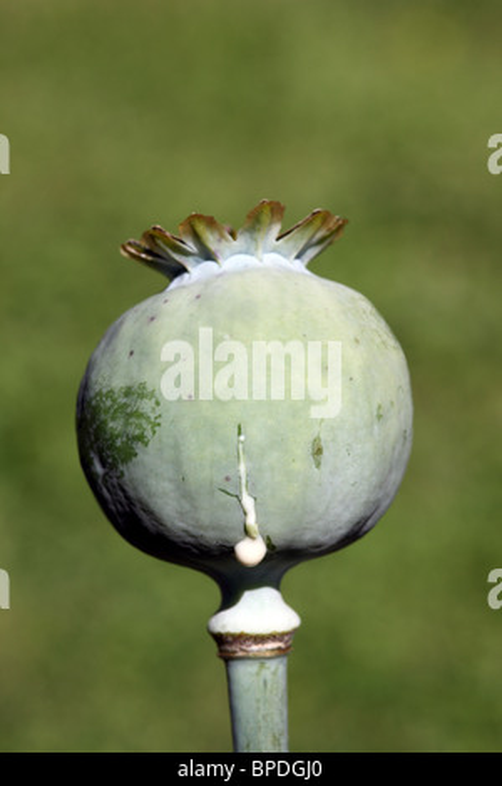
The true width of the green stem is 0.9 centimeters.
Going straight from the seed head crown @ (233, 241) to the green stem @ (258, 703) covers 7.1 centimeters.
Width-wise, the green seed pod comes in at 4.9 centimeters.
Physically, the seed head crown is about 3.5 centimeters in length.
